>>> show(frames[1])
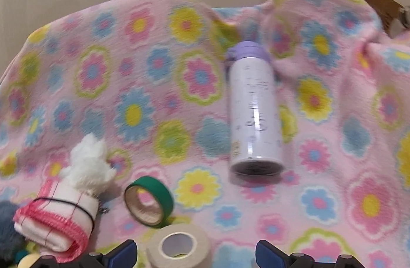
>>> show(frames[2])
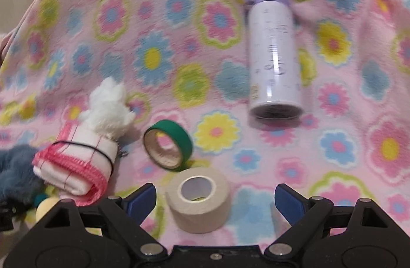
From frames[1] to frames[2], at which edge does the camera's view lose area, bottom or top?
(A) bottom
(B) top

(B) top

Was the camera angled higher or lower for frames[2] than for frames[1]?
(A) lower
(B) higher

(A) lower

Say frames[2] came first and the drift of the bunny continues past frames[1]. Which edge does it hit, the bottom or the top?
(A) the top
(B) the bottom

(B) the bottom

